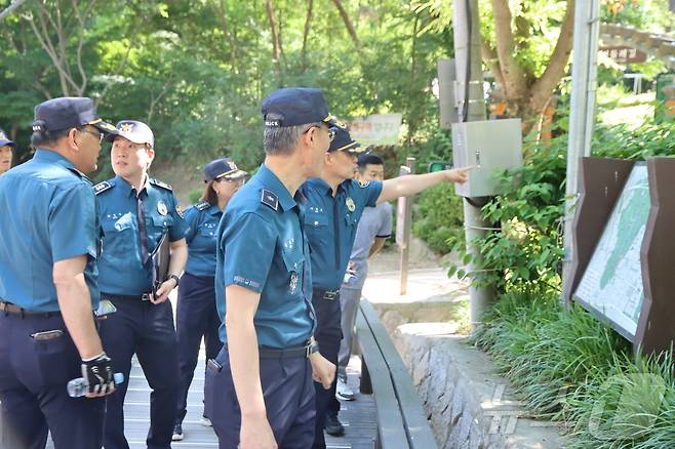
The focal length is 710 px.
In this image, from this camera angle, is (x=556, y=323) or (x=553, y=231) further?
(x=553, y=231)

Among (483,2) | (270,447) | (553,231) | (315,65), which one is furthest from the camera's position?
(315,65)

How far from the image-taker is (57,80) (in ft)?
69.5

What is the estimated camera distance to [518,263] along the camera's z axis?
4816 mm

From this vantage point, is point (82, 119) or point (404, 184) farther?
point (404, 184)

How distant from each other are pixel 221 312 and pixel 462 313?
12.2ft

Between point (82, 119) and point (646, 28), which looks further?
point (646, 28)

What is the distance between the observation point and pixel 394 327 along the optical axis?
9883mm

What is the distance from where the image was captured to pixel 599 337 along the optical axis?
3652mm

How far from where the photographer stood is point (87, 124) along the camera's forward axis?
10.2 feet

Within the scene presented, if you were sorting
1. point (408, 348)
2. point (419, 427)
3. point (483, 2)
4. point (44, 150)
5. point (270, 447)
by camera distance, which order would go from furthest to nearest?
point (483, 2) > point (408, 348) > point (419, 427) > point (44, 150) > point (270, 447)

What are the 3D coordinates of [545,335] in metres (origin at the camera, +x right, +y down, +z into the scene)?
(1.14, 0.61, 3.93)

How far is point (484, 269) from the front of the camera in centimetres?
498

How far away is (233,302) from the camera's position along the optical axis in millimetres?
2256

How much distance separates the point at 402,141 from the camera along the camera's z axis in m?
16.5

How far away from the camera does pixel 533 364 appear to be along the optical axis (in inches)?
152

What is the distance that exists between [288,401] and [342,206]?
1678 millimetres

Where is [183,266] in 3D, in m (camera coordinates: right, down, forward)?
(-0.90, 0.24, 4.14)

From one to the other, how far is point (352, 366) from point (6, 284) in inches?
190

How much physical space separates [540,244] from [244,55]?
54.4ft

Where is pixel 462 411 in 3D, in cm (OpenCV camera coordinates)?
(73, 110, 419)

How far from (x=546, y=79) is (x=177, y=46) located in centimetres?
1504

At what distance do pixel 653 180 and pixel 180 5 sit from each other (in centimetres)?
2003
